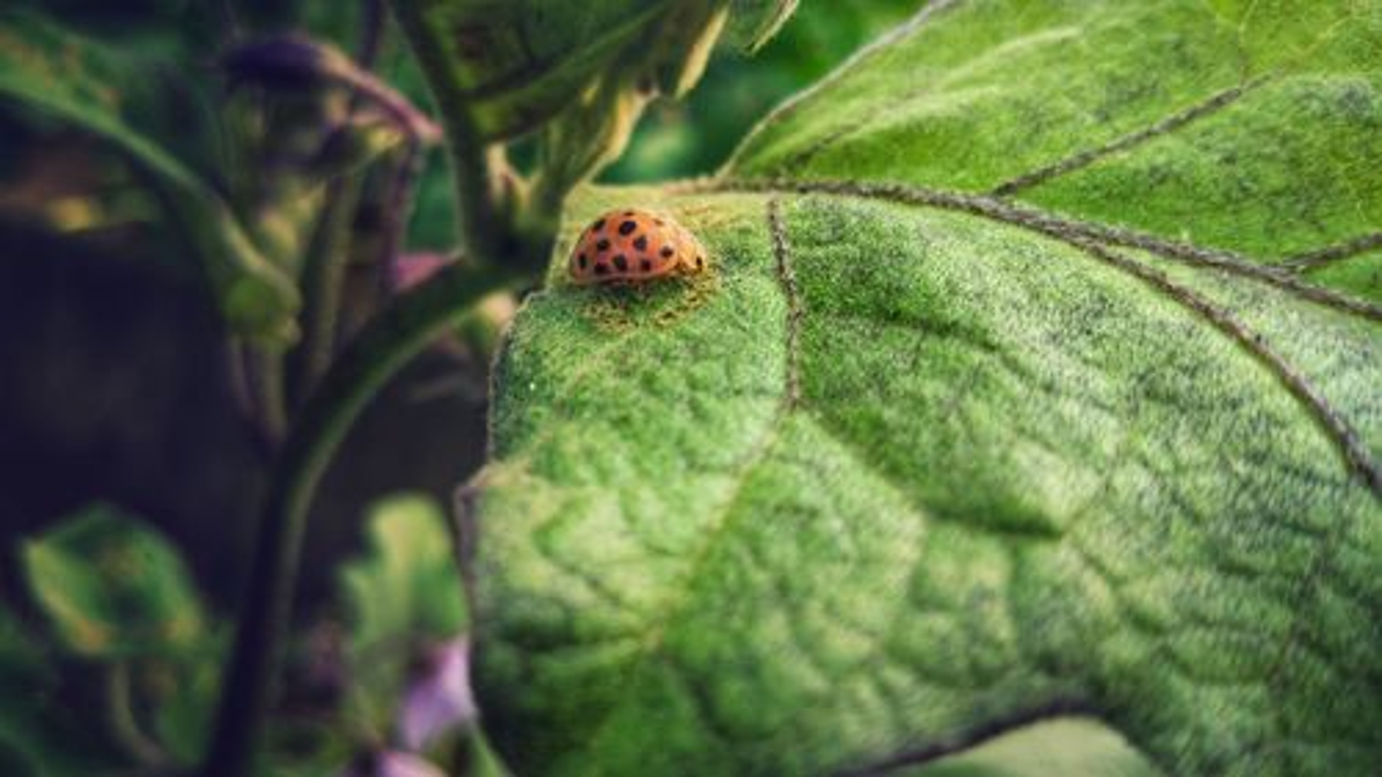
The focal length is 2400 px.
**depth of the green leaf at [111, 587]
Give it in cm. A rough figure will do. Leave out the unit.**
21

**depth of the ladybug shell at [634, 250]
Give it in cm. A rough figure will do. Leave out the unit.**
13

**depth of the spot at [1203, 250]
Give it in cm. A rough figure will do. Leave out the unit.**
14

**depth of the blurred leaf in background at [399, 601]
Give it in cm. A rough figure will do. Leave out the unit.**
23

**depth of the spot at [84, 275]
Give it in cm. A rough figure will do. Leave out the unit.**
26

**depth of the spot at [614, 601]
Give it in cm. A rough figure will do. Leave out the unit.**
12

